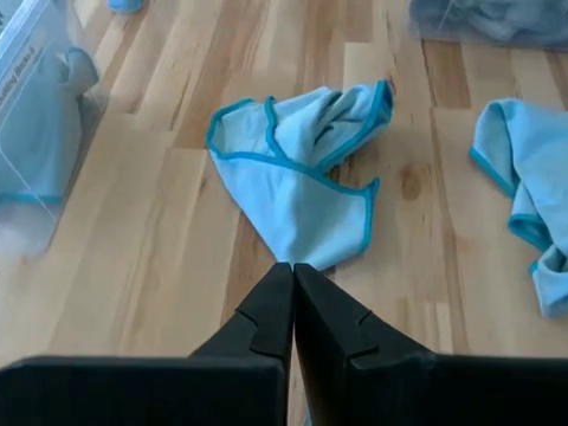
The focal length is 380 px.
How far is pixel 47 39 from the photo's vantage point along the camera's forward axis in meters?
0.31

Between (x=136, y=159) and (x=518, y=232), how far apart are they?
361mm

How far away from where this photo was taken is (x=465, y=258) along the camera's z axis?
327 mm

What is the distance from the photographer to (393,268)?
323mm

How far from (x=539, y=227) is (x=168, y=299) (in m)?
0.31

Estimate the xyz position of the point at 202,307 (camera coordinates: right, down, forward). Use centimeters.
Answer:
(-6.7, 7.7, 30.9)

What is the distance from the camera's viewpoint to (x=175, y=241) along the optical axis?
33.8 cm

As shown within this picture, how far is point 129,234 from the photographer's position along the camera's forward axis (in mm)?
343

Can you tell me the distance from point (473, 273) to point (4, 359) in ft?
1.26

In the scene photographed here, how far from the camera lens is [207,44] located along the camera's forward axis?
47.6 cm

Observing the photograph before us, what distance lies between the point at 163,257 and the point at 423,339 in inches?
8.70

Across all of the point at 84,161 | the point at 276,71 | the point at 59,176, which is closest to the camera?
the point at 59,176

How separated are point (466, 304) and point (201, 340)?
0.687ft

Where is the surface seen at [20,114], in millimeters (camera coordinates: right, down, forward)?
(-207, -78, 287)

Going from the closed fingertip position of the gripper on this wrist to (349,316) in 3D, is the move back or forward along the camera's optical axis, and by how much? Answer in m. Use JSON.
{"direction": "back", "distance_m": 0.037}

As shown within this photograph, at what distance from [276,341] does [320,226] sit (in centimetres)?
26.7

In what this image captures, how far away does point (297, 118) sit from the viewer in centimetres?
33.6

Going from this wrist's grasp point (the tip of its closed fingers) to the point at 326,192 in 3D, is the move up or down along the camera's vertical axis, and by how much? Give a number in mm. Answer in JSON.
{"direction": "up", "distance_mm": 38}

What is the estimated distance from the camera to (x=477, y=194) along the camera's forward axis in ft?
1.17

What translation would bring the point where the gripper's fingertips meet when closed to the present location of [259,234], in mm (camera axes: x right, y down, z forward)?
(-25, -1, 230)

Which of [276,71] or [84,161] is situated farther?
[276,71]

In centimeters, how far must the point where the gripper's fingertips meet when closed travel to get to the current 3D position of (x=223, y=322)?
21.0

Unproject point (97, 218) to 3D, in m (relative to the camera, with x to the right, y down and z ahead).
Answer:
(-0.177, 0.005, 0.352)

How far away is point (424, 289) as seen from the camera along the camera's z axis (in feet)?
1.03

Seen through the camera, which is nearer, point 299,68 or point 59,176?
point 59,176

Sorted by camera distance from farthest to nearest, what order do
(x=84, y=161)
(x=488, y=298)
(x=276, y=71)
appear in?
(x=276, y=71) > (x=84, y=161) > (x=488, y=298)

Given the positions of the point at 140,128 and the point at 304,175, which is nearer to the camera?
the point at 304,175
